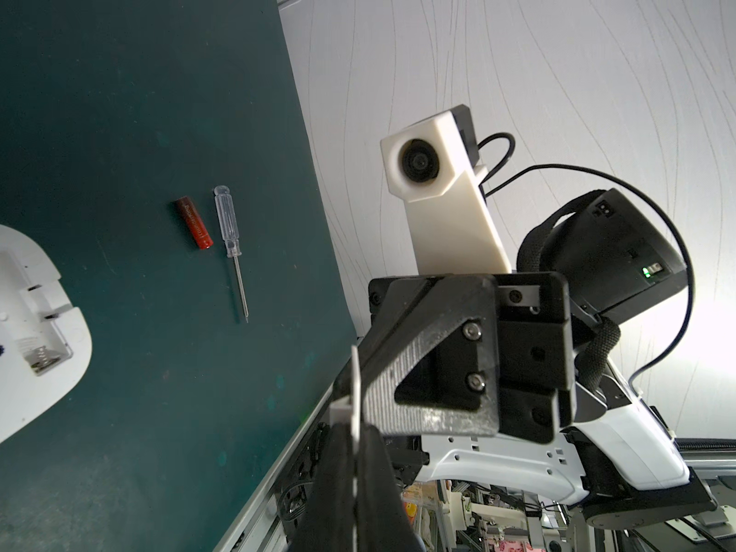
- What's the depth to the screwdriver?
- The camera is separated from the screwdriver by 332 millimeters.
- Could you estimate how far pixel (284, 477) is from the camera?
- Measured from the camera, pixel (284, 477) is 71 millimeters away.
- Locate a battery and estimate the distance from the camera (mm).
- (192, 223), 282 millimeters
